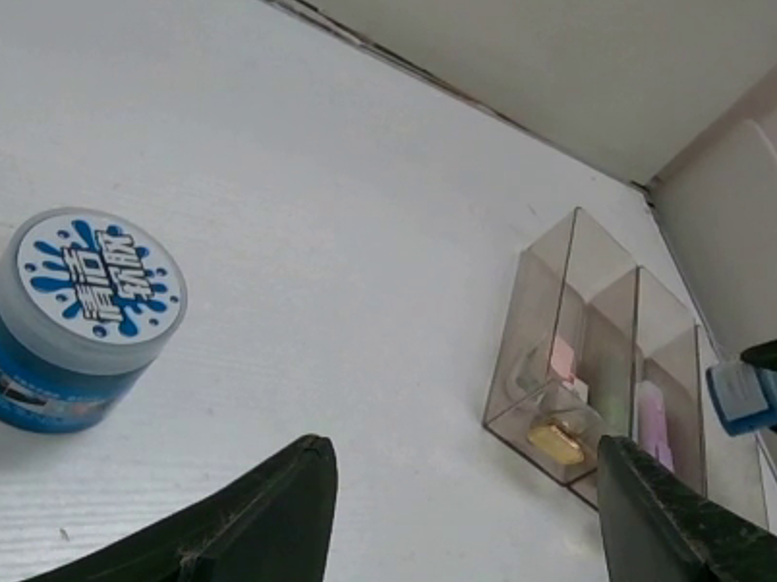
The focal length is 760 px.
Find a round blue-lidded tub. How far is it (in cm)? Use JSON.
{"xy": [87, 296], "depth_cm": 26.8}
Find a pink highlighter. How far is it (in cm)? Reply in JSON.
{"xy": [650, 399], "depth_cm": 62.5}
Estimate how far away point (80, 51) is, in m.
0.42
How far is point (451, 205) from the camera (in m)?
0.61
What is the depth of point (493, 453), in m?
0.49
